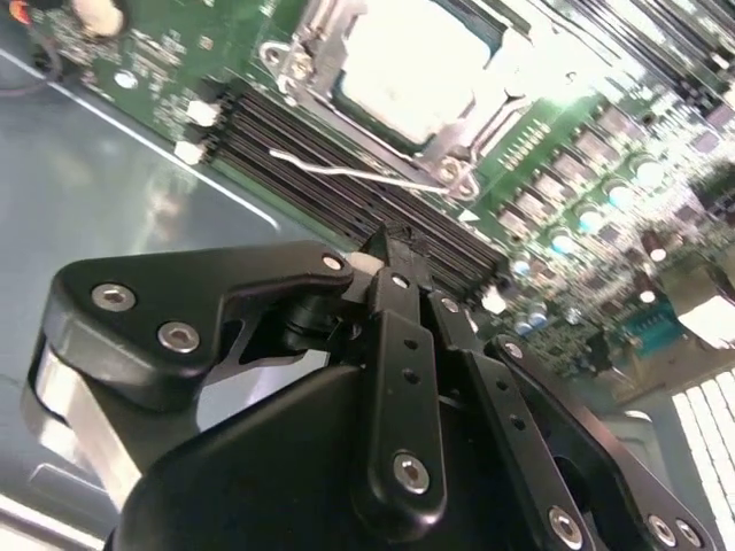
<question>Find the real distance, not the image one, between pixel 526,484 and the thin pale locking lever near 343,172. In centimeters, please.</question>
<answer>Somewhere around 15.2 cm.</answer>
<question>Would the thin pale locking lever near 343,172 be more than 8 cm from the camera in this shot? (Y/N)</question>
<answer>Y</answer>
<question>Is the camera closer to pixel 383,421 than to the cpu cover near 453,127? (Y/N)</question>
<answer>Y</answer>
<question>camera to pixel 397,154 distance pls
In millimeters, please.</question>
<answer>About 184 mm from the camera.</answer>
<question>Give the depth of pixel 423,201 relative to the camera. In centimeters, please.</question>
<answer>Somewhere near 19.9 cm.</answer>
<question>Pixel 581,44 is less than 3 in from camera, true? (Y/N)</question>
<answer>N</answer>
